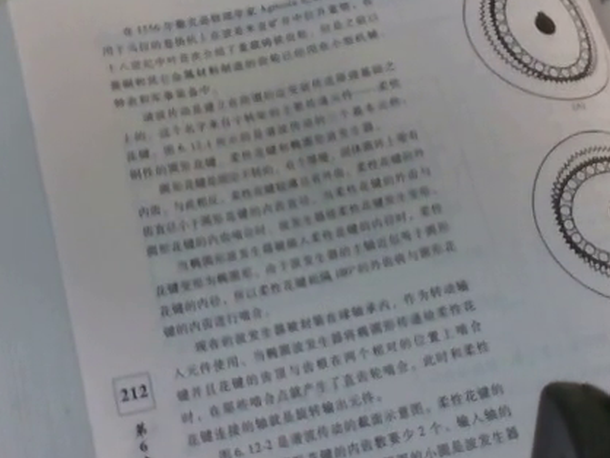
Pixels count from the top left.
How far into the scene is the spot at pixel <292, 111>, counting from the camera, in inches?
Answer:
9.9
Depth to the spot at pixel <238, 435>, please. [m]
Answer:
0.214
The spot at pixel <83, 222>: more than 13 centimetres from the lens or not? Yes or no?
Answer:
Yes
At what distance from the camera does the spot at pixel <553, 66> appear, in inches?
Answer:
10.6
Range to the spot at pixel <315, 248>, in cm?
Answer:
23.5
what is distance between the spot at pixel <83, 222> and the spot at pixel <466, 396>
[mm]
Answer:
108
